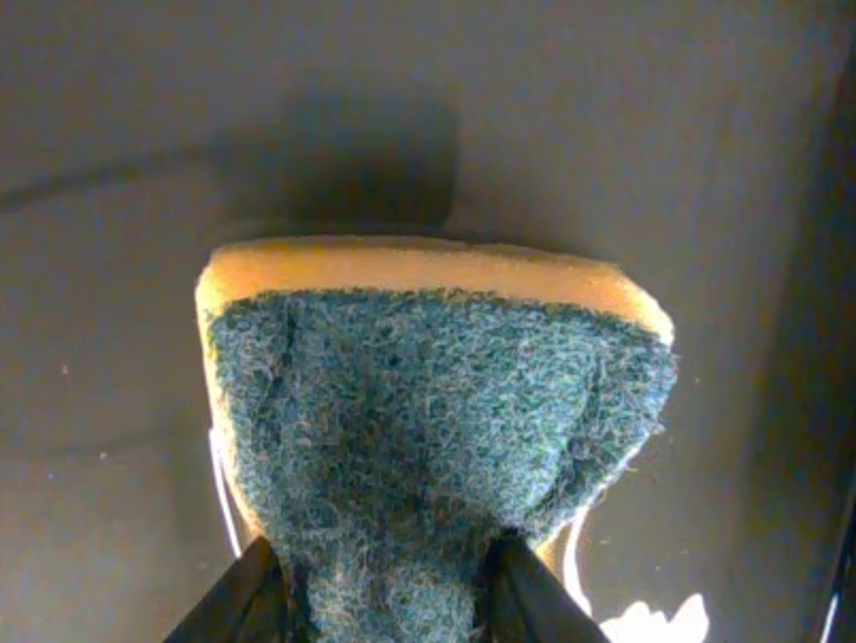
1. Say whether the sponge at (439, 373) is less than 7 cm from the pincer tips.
Yes.
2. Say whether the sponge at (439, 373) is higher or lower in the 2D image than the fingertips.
Higher.
